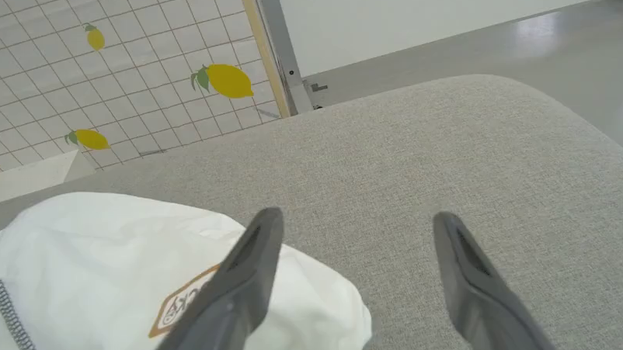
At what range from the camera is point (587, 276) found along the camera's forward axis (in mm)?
213

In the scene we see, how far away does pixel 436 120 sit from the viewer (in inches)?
13.76

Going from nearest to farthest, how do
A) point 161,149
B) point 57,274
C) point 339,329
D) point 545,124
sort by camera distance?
1. point 339,329
2. point 57,274
3. point 545,124
4. point 161,149

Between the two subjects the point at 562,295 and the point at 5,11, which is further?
the point at 5,11

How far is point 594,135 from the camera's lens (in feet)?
1.019

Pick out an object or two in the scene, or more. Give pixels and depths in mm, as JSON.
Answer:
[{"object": "T-shirt", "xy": [81, 318], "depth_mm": 172}]

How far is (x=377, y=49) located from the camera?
1045mm

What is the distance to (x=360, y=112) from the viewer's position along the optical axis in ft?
1.264

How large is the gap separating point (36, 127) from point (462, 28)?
106.4 cm

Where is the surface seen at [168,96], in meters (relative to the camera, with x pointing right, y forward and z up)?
(-0.303, 0.848, 0.167)

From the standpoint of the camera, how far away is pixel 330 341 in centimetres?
14.0

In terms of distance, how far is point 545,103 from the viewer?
0.358 metres

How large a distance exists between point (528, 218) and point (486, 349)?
0.212 meters

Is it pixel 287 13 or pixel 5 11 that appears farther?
pixel 287 13

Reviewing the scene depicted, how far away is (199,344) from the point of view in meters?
0.068

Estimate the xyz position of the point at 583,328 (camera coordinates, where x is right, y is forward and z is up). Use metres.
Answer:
(0.148, 0.192, -0.083)

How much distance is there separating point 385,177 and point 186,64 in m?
0.643

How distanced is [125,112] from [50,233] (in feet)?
2.335
